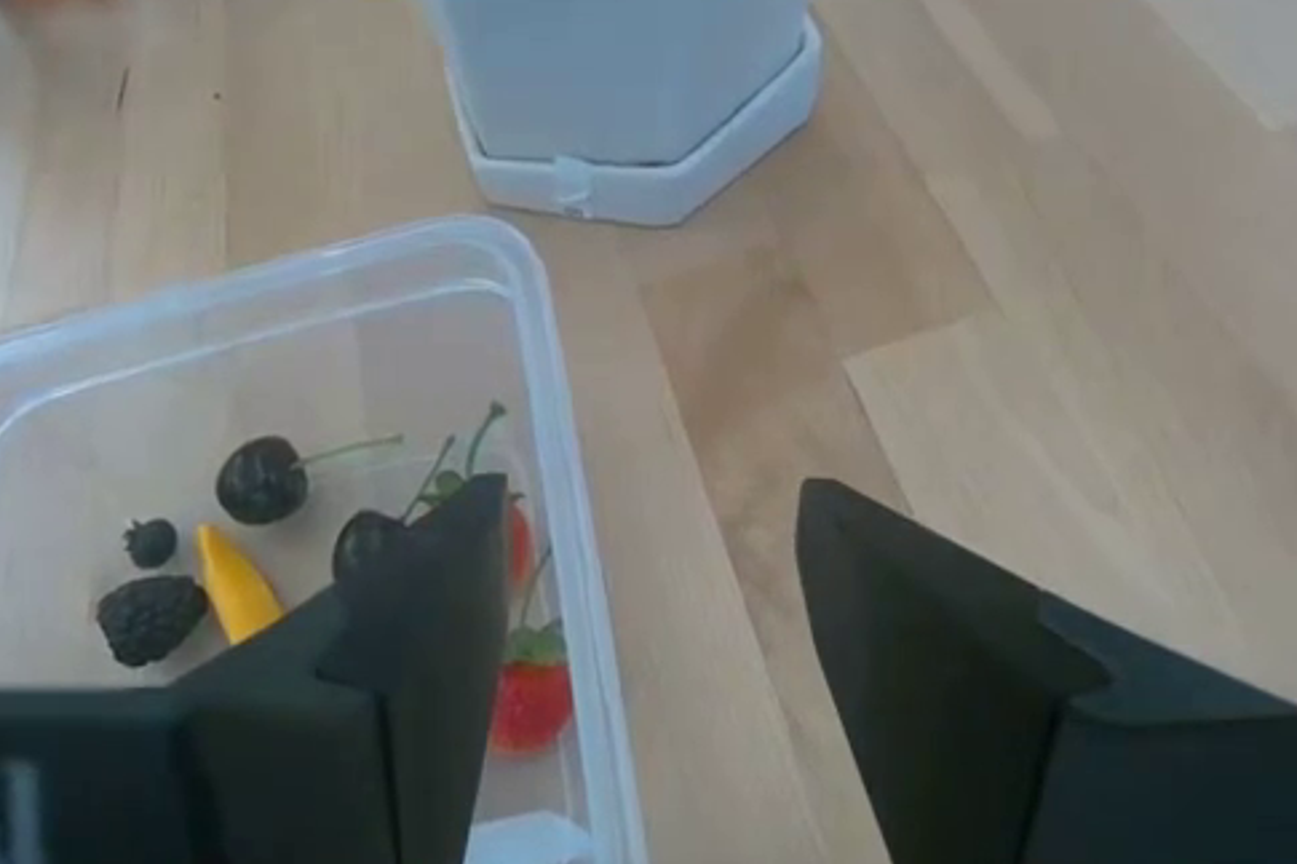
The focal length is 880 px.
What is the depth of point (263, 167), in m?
0.34
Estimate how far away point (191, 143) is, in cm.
35.8
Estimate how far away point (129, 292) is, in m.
0.32
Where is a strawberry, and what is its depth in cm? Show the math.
Position in the image: (533, 696)
Endpoints: (530, 627), (530, 752)
Size in pixels = 752 - 627 = 125 px
Real size: about 2.8 cm
Distance = focal length * real size / size in pixels = 880 * 2.8 / 125 = 19.7 cm
